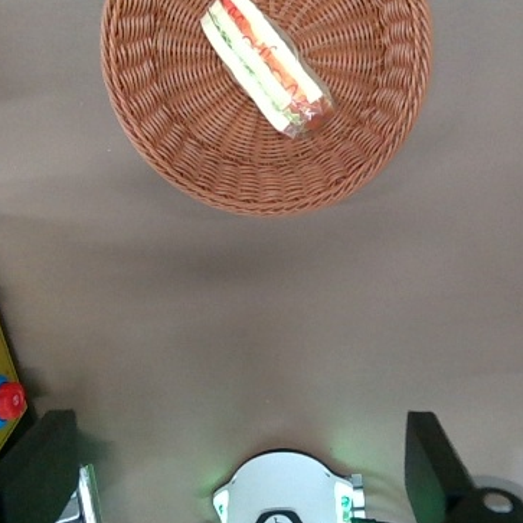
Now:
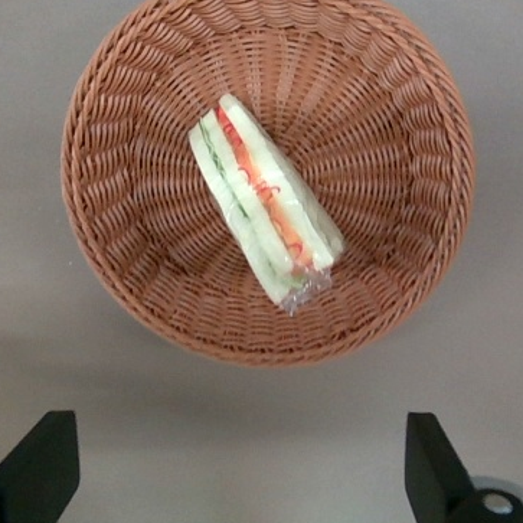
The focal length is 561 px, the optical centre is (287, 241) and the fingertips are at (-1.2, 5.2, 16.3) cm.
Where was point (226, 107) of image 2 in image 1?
out of view
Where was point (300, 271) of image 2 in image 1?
[297, 107]
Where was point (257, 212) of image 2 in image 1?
[259, 67]
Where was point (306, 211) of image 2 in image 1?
[299, 63]
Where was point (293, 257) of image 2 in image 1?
[291, 94]
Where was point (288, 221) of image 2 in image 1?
[285, 68]
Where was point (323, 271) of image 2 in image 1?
[315, 103]
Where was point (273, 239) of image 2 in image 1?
[274, 85]
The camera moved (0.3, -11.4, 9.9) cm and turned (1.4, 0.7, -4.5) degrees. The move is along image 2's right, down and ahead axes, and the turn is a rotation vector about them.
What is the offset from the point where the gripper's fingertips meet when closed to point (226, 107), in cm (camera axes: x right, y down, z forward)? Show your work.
Same point in image 1: out of view, so can't triangulate
Depth by eye ≈ 38.7 cm
Right of the camera = (x - centre x) * depth / focal length = (226 - 287) * 38.7 / 561 = -4.2 cm
Down from the camera = (y - centre y) * depth / focal length = (107 - 241) * 38.7 / 561 = -9.2 cm
From the fingertips = (right, down, depth) - fingertips = (-4.2, -9.2, 38.7) - (-1.2, 5.2, 16.3) = (-3.0, -14.4, 22.4) cm
Would closing now pinch that exact spot? no
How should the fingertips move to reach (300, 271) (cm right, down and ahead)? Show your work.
Same point in image 1: (297, 107)
Lens distortion: small
Without the rotation = (297, 107) rotated by (-1.4, -0.7, 4.5) degrees = (300, 122)
Shift in y = 122 - 271 = -149 px
Pixels from centre = 122 - 241 = -119 px
Depth = (focal length * move down - pixels from centre * move ahead) / shift = (561 * (-11.4) - (-119) * 9.9) / (-149) = (-6395.4 - (-1178.1)) / (-149) = -5217.3 / (-149) = 35.0 cm
Right of the camera = (x - centre x) * depth / focal length = (300 - 287) * 35.0 / 561 = 0.8 cm
Down from the camera = (y - centre y) * depth / focal length = (271 - 241) * 35.0 / 561 = 1.9 cm
From the fingertips = (right, down, depth) - fingertips = (0.8, 1.9, 35.0) - (-1.2, 5.2, 16.3) = (2.0, -3.3, 18.7) cm
Would closing now pinch that exact spot? no
